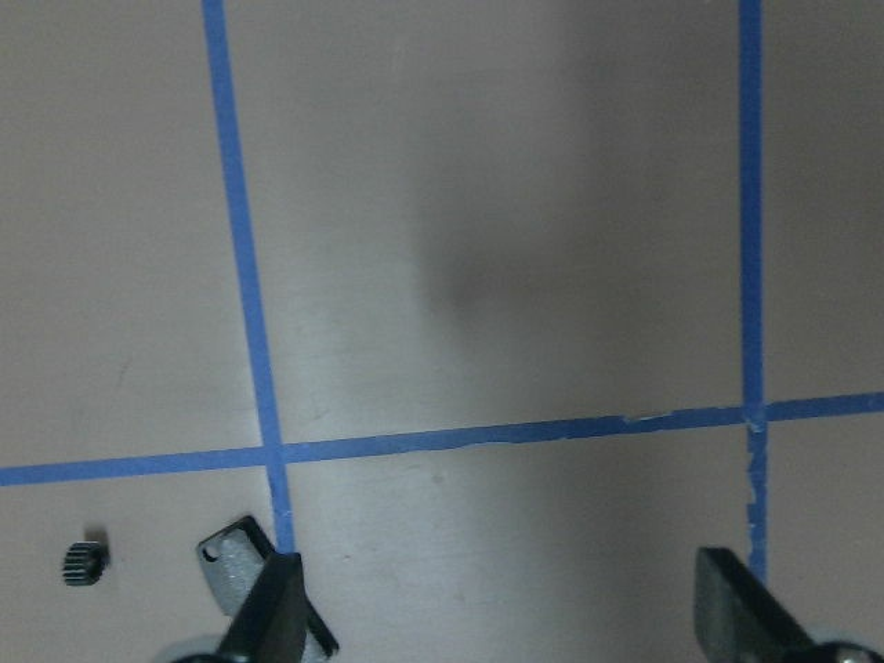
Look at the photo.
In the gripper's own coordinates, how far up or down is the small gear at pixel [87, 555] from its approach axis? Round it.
8 cm down.

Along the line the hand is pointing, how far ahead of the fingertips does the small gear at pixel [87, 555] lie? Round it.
16 cm.

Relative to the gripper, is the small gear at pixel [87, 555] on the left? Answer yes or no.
Yes.

